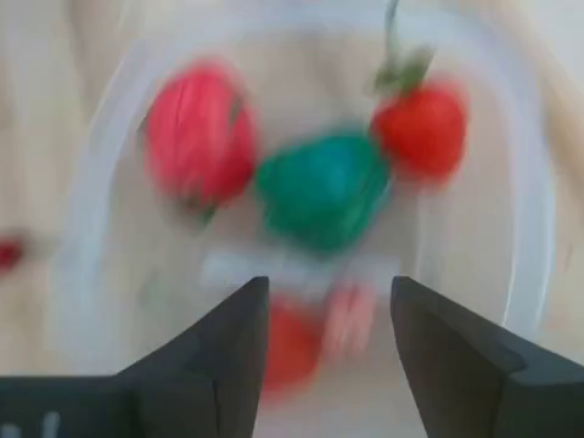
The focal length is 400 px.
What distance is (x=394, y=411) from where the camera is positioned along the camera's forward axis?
0.516 feet

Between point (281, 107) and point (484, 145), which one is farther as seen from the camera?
point (281, 107)

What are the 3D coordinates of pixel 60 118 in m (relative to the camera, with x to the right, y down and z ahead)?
(-0.133, -0.058, 0.227)

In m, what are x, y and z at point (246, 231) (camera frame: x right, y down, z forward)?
(-0.022, 0.006, 0.190)

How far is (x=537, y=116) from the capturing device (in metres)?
0.180

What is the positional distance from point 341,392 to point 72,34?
0.836 feet

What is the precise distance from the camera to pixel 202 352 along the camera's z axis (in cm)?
6.4

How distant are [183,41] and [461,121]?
0.161 meters

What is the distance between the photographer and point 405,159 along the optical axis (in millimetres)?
156

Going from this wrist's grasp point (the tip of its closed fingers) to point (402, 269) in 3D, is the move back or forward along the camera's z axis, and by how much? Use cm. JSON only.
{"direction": "forward", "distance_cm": 6.3}

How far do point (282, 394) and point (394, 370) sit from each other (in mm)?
47

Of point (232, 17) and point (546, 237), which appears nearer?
point (546, 237)

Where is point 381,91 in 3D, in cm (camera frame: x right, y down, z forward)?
(4.5, -6.4, 19.7)

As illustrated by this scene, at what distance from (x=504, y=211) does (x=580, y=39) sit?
0.314 feet

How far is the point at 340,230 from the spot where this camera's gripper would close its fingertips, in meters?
0.041

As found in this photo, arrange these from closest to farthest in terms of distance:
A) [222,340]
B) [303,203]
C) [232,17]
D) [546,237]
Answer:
[222,340]
[303,203]
[546,237]
[232,17]

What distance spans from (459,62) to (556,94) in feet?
0.153

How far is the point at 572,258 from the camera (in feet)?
0.529

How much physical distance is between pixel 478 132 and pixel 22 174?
242 millimetres

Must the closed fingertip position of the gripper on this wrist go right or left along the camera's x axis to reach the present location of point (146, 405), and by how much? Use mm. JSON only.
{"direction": "left", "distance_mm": 25}

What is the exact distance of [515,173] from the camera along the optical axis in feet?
0.573

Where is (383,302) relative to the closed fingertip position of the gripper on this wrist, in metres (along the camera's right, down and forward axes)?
(0.028, 0.017, 0.061)

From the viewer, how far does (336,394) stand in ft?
0.535

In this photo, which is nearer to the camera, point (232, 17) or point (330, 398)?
point (330, 398)

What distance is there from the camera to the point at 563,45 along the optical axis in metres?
0.187

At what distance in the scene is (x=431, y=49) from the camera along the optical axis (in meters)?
0.198

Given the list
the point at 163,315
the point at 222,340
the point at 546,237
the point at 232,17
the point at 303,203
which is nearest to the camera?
the point at 222,340
